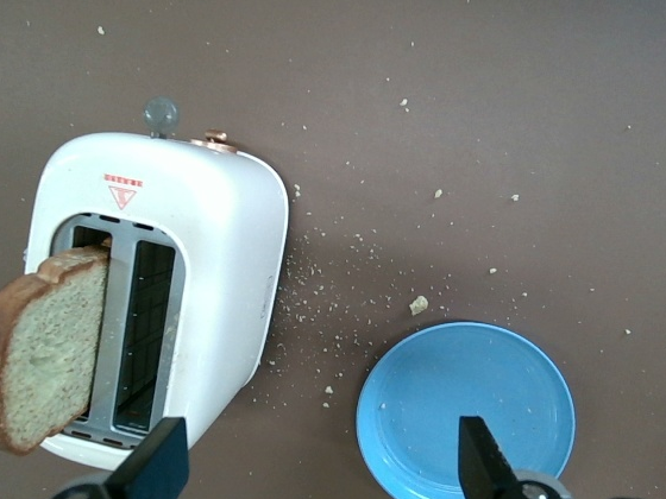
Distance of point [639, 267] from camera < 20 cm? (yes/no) No
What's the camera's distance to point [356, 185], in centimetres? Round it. 42 cm
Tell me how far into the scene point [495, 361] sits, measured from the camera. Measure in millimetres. 418 mm
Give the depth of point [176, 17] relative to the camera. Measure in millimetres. 420 mm
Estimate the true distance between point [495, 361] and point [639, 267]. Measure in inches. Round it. 6 in
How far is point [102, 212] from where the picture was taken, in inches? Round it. 11 in
